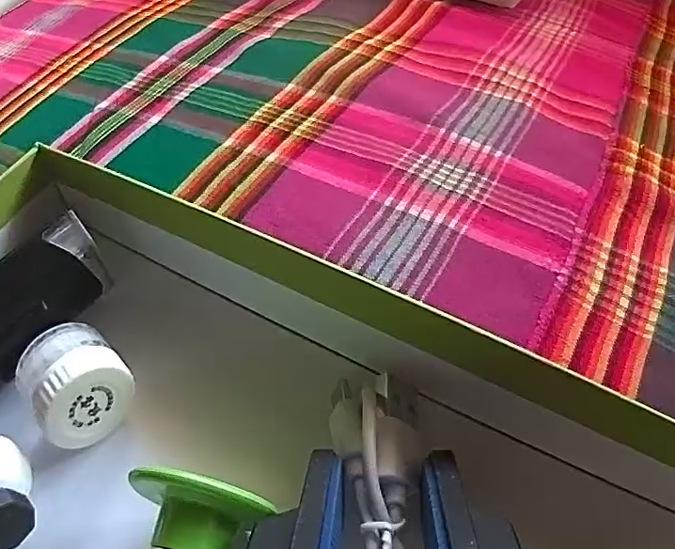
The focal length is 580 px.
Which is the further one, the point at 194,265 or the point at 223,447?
the point at 194,265

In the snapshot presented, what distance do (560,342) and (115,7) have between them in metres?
0.309

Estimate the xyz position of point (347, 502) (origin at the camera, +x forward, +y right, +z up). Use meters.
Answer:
(0.121, 0.002, -0.050)

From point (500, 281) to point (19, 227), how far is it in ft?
0.497

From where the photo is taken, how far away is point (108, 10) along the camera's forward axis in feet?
1.000

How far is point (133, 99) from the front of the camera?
9.32 inches

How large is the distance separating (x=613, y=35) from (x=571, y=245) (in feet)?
0.540

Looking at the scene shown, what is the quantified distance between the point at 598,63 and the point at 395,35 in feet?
0.319

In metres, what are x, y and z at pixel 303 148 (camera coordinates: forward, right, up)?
(0.204, -0.012, 0.045)

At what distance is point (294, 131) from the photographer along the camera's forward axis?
0.210 m

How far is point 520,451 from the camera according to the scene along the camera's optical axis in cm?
12.9

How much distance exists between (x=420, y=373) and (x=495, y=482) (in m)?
0.032

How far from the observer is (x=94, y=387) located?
0.127 meters

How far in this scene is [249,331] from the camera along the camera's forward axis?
0.155 metres

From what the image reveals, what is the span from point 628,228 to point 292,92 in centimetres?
13.8

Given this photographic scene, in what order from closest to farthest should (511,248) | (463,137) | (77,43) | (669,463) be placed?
(669,463) → (511,248) → (463,137) → (77,43)

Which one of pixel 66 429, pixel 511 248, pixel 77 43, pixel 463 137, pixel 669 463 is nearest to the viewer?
pixel 669 463

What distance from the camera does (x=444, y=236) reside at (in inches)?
6.89

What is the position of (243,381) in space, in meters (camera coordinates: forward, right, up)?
(0.146, -0.024, -0.027)

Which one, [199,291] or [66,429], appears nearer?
[66,429]

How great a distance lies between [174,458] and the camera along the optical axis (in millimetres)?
134

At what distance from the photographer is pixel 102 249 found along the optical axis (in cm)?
17.9

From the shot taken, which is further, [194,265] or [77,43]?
[77,43]
